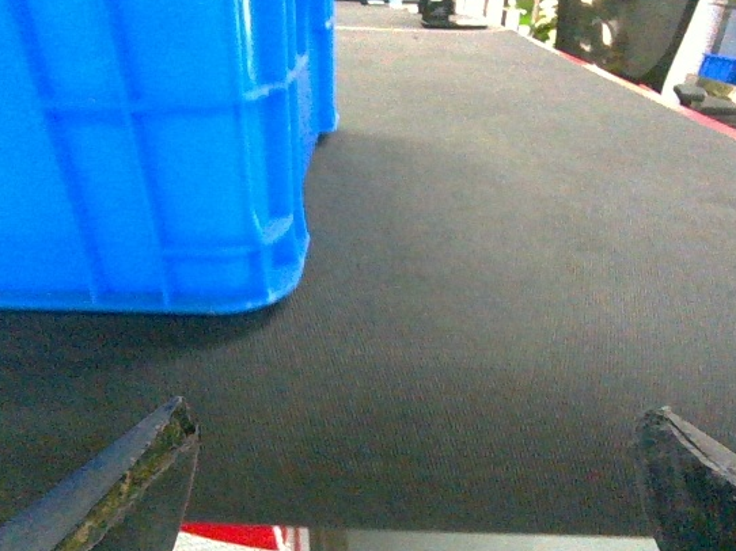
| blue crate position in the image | [116, 121] |
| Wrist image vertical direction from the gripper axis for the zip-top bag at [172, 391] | Not visible |
